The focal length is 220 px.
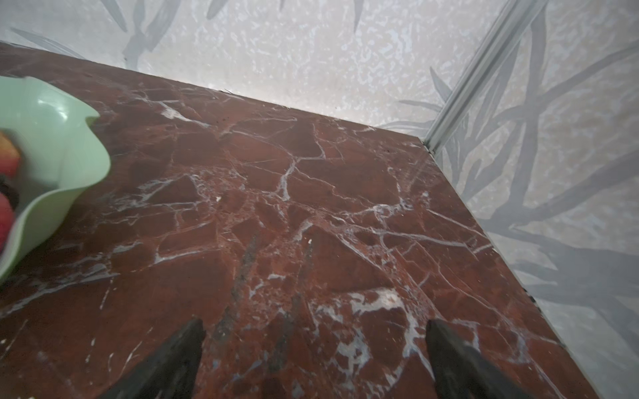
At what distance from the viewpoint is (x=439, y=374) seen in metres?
0.084

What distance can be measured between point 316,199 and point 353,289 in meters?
0.105

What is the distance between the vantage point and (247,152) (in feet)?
0.968

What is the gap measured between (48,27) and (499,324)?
0.708m

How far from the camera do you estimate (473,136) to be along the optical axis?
0.429 m

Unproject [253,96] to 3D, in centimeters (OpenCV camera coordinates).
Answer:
(-11.3, -18.9, 43.6)

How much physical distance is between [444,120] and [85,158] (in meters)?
0.551

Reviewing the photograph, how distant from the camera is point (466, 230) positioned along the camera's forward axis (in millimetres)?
298

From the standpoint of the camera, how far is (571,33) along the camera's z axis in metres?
0.304

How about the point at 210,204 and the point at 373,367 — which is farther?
the point at 210,204

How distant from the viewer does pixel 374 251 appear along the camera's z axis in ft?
0.772

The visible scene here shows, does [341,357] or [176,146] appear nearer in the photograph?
[341,357]

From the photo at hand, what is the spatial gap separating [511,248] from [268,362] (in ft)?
1.266

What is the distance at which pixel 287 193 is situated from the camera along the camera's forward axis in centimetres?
26.1

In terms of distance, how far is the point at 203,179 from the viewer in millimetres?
243

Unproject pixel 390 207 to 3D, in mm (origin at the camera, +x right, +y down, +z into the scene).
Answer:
(102, 9, 292)

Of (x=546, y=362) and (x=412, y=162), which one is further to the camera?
(x=412, y=162)

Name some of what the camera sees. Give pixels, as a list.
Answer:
- apple (7, 155)
